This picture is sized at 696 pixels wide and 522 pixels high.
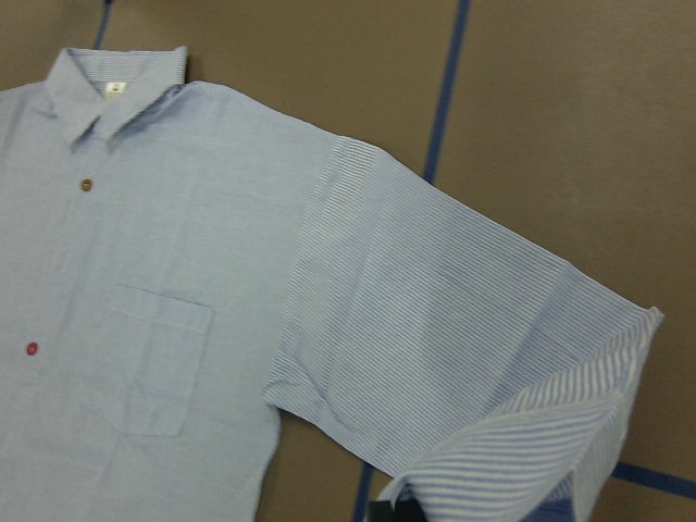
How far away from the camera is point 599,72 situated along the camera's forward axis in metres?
0.360

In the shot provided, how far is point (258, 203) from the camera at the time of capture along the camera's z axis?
429 millimetres

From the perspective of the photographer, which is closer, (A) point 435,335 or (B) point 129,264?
(A) point 435,335

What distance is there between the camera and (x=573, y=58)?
0.369 m

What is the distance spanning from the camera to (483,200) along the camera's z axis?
370 millimetres

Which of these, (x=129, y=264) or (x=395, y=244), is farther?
(x=129, y=264)

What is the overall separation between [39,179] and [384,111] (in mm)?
380

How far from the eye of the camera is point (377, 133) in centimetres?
41.2

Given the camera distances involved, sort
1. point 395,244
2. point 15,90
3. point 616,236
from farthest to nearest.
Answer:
point 15,90, point 395,244, point 616,236

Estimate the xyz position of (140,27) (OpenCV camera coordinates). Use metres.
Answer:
(-0.222, -0.247, 0.536)

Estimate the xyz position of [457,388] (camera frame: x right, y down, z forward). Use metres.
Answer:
(0.075, 0.090, 0.348)

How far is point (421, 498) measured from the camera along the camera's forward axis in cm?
15.6

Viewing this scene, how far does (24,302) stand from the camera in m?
0.498

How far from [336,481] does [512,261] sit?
0.657 ft

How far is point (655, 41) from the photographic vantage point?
351 mm

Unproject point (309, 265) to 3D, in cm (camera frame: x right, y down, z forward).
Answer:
(-3.2, 0.5, 40.1)

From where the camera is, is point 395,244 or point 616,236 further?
point 395,244

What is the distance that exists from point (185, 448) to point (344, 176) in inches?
10.04

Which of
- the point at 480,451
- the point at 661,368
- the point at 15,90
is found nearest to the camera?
the point at 480,451

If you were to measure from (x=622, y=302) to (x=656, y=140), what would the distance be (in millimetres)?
113

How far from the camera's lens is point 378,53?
428 mm

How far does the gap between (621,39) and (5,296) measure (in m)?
0.597

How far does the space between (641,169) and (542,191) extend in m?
0.064
